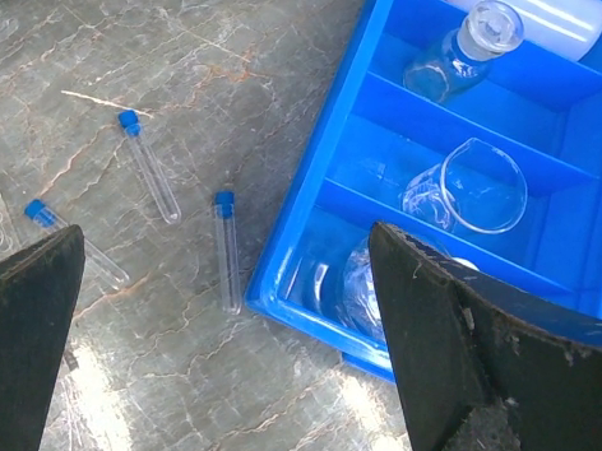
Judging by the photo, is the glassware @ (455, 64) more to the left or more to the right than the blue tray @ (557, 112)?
Left.
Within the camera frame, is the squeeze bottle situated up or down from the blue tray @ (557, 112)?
Up.
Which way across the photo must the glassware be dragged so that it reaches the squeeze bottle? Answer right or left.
Right.
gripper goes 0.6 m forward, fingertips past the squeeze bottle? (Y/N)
Y.
